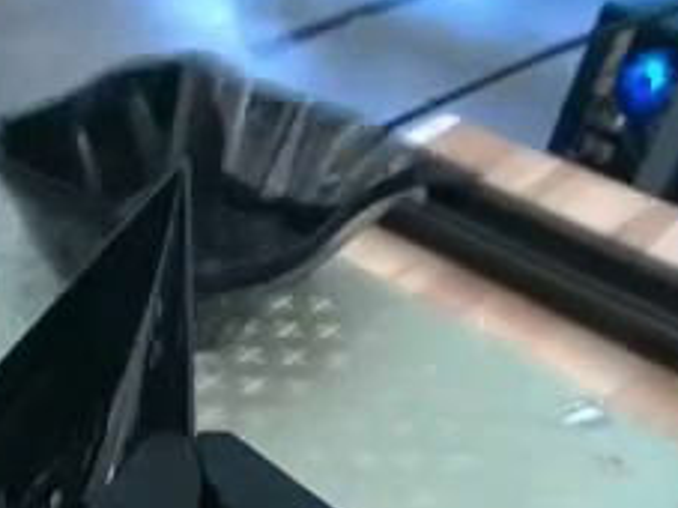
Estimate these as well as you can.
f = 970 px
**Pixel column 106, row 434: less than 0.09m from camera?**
no

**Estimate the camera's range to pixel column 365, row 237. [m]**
Maybe 0.599m.

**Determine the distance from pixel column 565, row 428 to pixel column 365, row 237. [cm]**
The distance is about 36.0cm.

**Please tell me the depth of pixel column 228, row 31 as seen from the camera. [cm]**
The camera is 311.4cm from pixel column 228, row 31.

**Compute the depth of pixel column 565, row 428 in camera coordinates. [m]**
That's 0.246m.

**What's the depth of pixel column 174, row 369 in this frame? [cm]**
Maybe 12.6cm.

